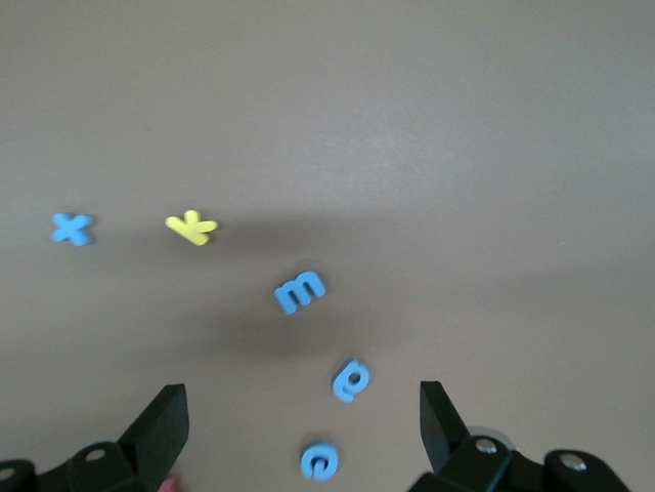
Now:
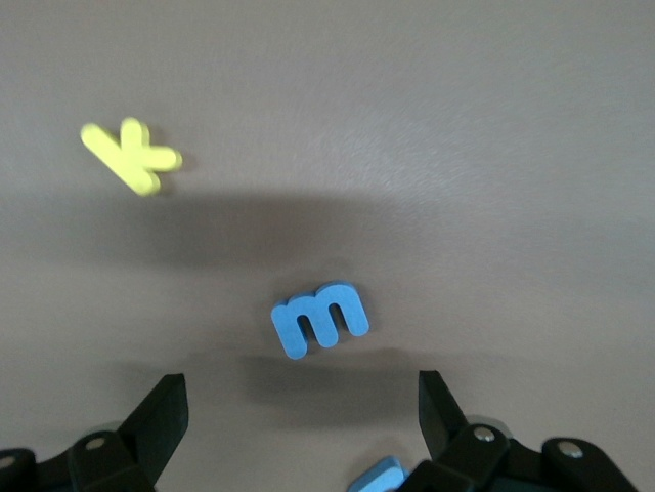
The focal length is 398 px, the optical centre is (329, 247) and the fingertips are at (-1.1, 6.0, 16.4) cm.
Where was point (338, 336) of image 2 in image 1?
[310, 298]
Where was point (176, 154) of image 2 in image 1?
[214, 222]
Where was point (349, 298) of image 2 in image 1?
[312, 278]
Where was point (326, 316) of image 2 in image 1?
[302, 289]
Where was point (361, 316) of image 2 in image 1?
[320, 286]
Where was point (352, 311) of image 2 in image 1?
[315, 284]
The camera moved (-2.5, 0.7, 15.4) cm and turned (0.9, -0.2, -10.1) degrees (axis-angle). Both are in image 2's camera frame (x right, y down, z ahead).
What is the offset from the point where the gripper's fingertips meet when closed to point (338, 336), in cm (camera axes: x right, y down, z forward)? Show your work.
Same point in image 1: (310, 298)
Lens distortion: small
Without the rotation = (310, 298) rotated by (-0.9, 0.2, 10.1) degrees = (302, 300)
Parallax in x = 302 − 338 = -36 px
Pixels from centre = 302 − 329 = -27 px
Depth = (focal length × move right − pixels from centre × move ahead) / parallax = (398 × (-2.5) − (-27) × 15.4) / (-36) = (-995 − (-415.8)) / (-36) = -579.2 / (-36) = 16.1 cm
Right of the camera = (x − centre x) × depth / focal length = (338 − 329) × 16.1 / 398 = 0.4 cm
Down from the camera = (y − centre y) × depth / focal length = (336 − 247) × 16.1 / 398 = 3.6 cm
From the fingertips = (right, down, depth) − fingertips = (0.4, 3.6, 16.1) − (-1.1, 6.0, 16.4) = (1.5, -2.4, -0.3) cm
Between the fingers? no
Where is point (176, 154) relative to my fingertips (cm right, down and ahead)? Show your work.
Same point in image 1: (214, 222)
Lens distortion: small
Without the rotation = (214, 222) rotated by (-0.9, 0.2, 10.1) degrees = (221, 209)
Parallax in y = 209 − 154 = 55 px
Pixels from centre = 209 − 247 = -38 px
Depth = (focal length × move down − pixels from centre × move ahead) / parallax = (398 × 0.7 − (-38) × 15.4) / 55 = (278.6 − (-585.2)) / 55 = 863.8 / 55 = 15.7 cm
Right of the camera = (x − centre x) × depth / focal length = (176 − 329) × 15.7 / 398 = -6.0 cm
Down from the camera = (y − centre y) × depth / focal length = (154 − 247) × 15.7 / 398 = -3.7 cm
From the fingertips = (right, down, depth) − fingertips = (-6.0, -3.7, 15.7) − (-1.1, 6.0, 16.4) = (-4.9, -9.7, -0.7) cm
Between the fingers? no
